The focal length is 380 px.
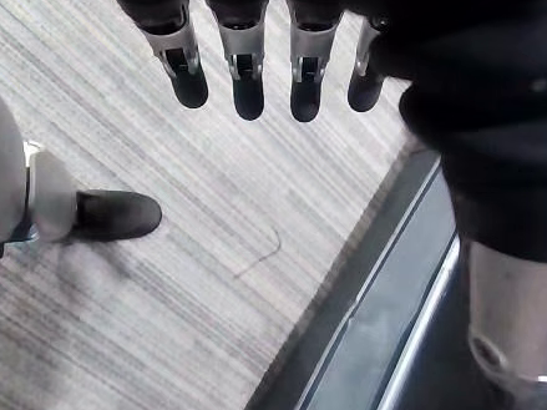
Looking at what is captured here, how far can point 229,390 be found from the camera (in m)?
0.555

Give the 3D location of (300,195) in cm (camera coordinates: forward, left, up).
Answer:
(65.3, -4.8, 1.8)

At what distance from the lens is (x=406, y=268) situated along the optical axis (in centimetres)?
55.6

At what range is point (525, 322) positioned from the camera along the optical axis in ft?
0.241

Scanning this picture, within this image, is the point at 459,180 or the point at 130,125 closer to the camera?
the point at 459,180

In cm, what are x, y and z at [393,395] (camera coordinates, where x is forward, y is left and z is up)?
(49.5, -15.8, -25.0)

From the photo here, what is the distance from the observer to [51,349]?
48.5 centimetres

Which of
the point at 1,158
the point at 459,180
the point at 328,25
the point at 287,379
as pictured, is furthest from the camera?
the point at 287,379

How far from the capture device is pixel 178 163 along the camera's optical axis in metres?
0.578

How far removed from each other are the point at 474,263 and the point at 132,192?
501 mm

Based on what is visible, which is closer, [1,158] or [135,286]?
[1,158]

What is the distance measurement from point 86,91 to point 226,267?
0.318 meters

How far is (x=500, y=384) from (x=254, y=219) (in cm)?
53.3

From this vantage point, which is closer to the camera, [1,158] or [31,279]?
[1,158]

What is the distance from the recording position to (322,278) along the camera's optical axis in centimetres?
64.2

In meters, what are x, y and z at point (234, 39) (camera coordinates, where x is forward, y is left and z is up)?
(0.137, 0.014, 0.060)

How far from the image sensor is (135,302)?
0.527 meters

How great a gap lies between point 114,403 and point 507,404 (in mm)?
530

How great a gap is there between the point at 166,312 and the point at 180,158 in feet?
0.733

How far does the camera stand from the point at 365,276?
0.546 m

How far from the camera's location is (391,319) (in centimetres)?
52.9

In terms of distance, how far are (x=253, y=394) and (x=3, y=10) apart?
0.630m

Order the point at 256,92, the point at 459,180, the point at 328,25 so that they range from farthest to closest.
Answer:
the point at 256,92
the point at 328,25
the point at 459,180
